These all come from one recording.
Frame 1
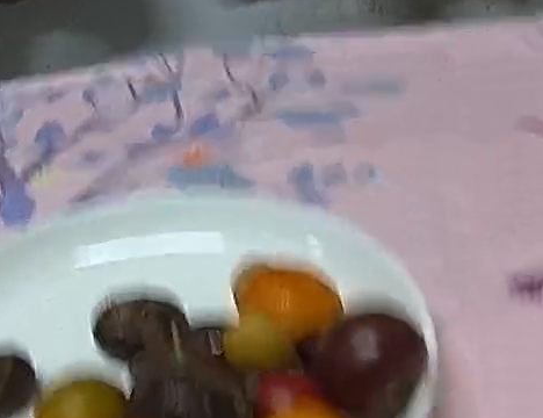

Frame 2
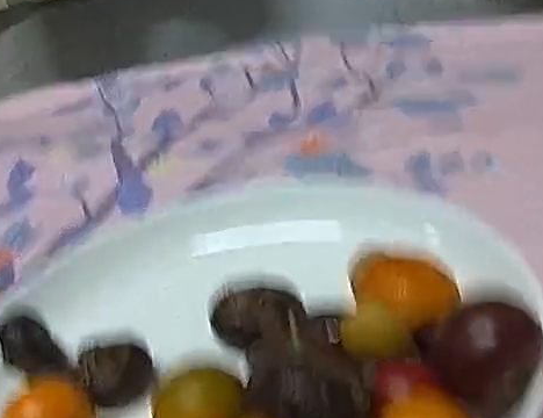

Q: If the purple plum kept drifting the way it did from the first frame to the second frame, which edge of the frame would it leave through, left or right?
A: right
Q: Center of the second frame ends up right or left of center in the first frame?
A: left
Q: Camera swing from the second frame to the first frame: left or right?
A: right
